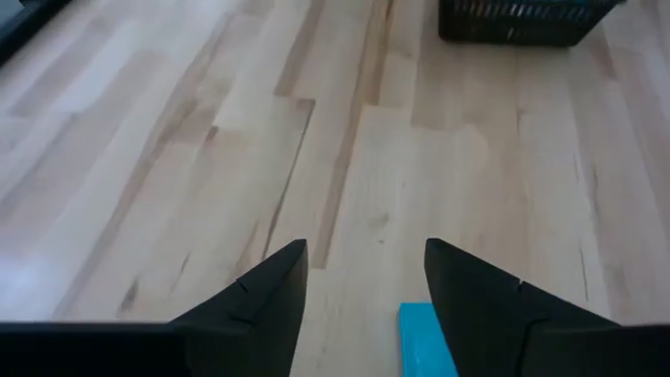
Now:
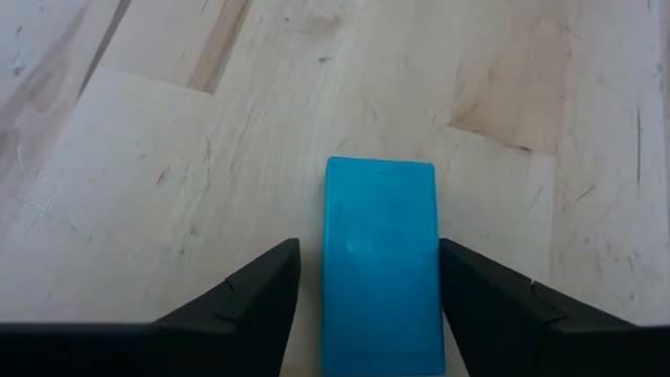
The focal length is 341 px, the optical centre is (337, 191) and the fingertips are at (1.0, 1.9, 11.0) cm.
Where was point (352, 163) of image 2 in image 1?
[415, 307]
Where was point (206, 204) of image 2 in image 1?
[328, 334]
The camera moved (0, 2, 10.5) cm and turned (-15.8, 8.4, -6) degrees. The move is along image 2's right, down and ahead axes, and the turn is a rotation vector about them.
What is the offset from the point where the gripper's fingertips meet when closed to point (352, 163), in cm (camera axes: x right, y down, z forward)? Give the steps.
Match in image 1: (415, 307)
Lens distortion: small
Without the rotation = (415, 307) rotated by (15.8, -8.4, 6) degrees = (354, 212)
Disparity in y = 212 - 163 = 49 px
Pixels from centre = 212 - 191 = 21 px
Depth = (focal length * move down - pixels from centre * move ahead) / disparity = (341 * 2 - 21 * 10.5) / 49 = (682 - 220.5) / 49 = 461.5 / 49 = 9.4 cm
Right of the camera = (x - centre x) * depth / focal length = (352 - 337) * 9.4 / 341 = 0.4 cm
Down from the camera = (y - centre y) * depth / focal length = (163 - 191) * 9.4 / 341 = -0.8 cm
From the fingertips = (right, down, depth) - fingertips = (0.4, -0.8, 9.4) - (1.0, 1.9, 11.0) = (-0.6, -2.7, -1.6) cm
Would closing now pinch that exact spot? no
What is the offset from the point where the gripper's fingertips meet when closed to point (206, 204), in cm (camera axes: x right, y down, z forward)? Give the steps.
Match in image 1: (328, 334)
Lens distortion: small
Without the rotation = (328, 334) rotated by (15.8, -8.4, 6) degrees = (270, 230)
Disparity in x = 270 - 206 = 64 px
Pixels from centre = 270 - 337 = -67 px
Depth = (focal length * move right - pixels from centre * move ahead) / disparity = (341 * 0 - (-67) * 10.5) / 64 = (0 - (-703.5)) / 64 = 703.5 / 64 = 11.0 cm
Right of the camera = (x - centre x) * depth / focal length = (206 - 337) * 11.0 / 341 = -4.2 cm
Down from the camera = (y - centre y) * depth / focal length = (204 - 191) * 11.0 / 341 = 0.4 cm
From the fingertips = (right, down, depth) - fingertips = (-4.2, 0.4, 11.0) - (1.0, 1.9, 11.0) = (-5.2, -1.5, 0.0) cm
Would closing now pinch that exact spot? no
